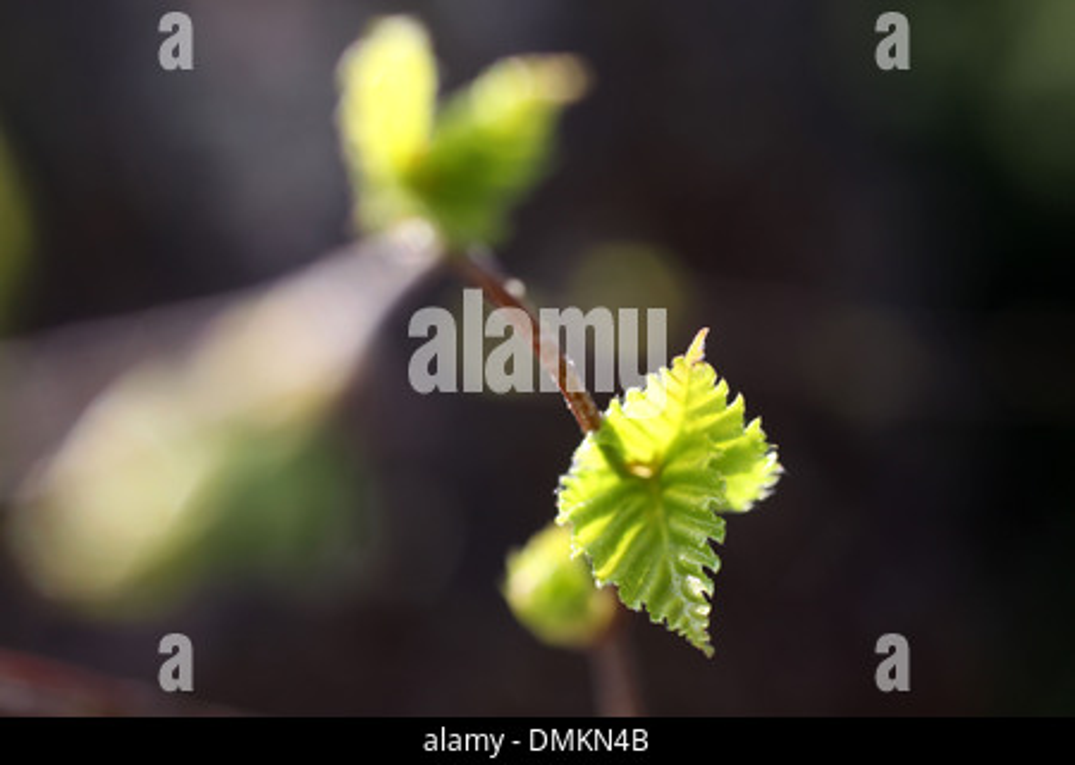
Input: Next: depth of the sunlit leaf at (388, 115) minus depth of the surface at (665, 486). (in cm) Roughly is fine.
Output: 4 cm
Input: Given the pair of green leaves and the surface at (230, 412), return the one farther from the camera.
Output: the surface at (230, 412)
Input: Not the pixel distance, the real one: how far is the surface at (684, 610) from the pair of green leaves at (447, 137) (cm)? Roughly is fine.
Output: 6 cm
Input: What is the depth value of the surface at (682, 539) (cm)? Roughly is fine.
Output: 8 cm
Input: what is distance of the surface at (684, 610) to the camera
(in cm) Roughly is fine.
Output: 8 cm
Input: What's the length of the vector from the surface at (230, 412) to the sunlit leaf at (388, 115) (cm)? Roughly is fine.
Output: 5 cm
